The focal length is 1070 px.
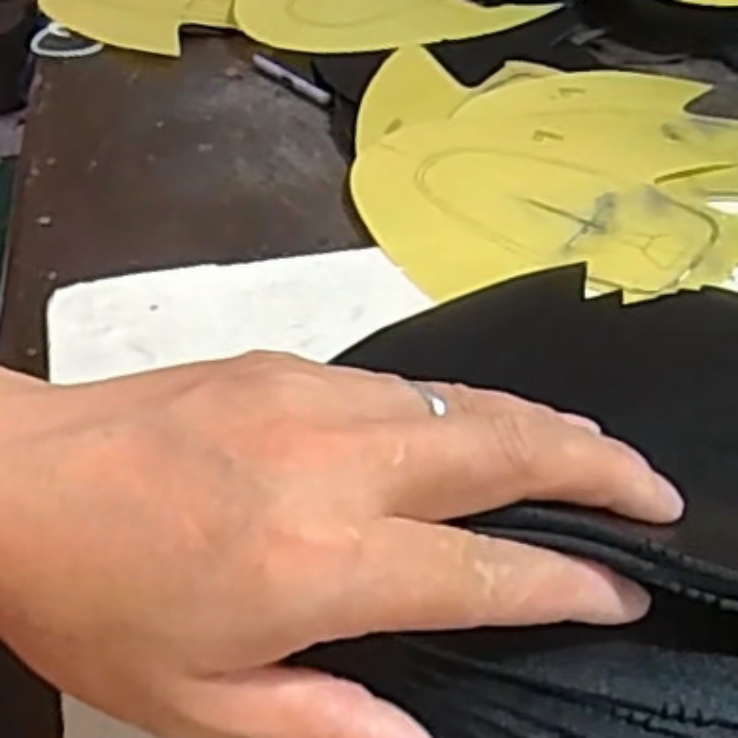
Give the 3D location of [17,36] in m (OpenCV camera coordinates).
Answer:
(-0.591, -0.560, 1.786)

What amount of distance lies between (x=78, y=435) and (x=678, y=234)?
33.9cm

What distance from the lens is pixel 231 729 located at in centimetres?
22.5

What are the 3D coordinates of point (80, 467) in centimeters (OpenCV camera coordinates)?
(-6.2, 2.1, 23.2)

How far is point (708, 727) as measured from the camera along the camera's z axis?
0.781 ft

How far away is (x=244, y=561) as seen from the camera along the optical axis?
21.5cm

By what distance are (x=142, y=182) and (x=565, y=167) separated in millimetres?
218

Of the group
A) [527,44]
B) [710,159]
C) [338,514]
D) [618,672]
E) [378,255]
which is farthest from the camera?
[527,44]

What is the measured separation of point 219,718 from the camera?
0.735 ft

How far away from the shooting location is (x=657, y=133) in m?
0.57

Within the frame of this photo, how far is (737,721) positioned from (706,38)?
0.52 meters

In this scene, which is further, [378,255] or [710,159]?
[710,159]

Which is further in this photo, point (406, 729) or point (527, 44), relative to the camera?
point (527, 44)

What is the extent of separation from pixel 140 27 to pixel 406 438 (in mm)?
519

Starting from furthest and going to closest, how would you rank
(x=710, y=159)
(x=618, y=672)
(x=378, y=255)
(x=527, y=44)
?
(x=527, y=44) > (x=710, y=159) > (x=378, y=255) > (x=618, y=672)

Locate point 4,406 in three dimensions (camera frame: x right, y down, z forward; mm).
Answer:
(-83, 8, 247)

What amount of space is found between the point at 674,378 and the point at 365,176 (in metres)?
0.25

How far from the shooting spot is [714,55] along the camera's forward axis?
65.5 cm

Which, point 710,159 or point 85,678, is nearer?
point 85,678

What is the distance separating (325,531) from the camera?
0.719ft

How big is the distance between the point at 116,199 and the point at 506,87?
0.23 m

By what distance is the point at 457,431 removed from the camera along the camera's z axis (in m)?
0.24

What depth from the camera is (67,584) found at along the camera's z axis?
0.735 ft
